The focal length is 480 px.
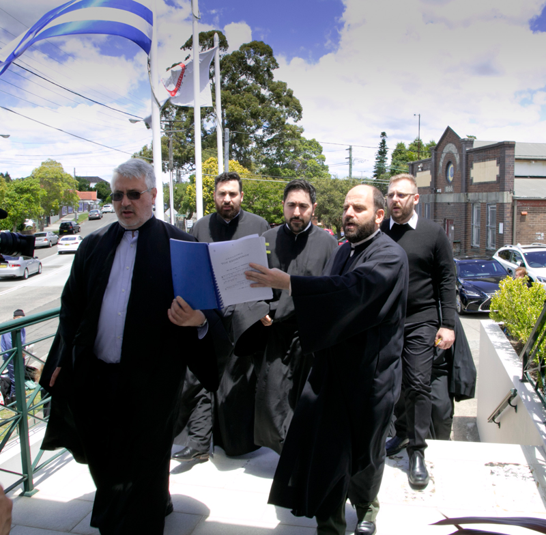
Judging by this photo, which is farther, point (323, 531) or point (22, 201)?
point (22, 201)

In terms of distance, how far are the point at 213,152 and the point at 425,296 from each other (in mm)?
38973

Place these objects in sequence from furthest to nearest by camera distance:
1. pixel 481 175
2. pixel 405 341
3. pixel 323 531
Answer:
pixel 481 175
pixel 405 341
pixel 323 531

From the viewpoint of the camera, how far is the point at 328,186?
1468 inches

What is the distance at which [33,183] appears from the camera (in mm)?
40781

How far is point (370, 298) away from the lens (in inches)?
96.3

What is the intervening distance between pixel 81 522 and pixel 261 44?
42.7m

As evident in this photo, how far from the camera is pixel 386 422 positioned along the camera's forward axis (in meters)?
2.57

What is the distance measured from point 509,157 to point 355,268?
24787mm

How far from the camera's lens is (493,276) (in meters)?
13.8

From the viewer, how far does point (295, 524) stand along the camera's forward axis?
2.76 m

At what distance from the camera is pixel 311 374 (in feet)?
8.59

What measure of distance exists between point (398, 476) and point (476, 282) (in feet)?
36.9

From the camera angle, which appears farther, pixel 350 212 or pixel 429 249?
pixel 429 249

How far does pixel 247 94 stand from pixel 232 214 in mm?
37986

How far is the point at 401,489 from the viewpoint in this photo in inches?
124

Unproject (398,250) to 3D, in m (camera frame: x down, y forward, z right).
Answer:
(-0.10, 2.67, 0.71)

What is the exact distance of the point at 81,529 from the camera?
2658 mm

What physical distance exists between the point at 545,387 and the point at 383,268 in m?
2.51

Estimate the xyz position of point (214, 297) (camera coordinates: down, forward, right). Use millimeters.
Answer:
(138, 2186, -268)

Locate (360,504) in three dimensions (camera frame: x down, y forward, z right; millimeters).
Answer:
(1316, 2645, 484)

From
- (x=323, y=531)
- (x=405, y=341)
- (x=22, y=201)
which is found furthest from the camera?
(x=22, y=201)
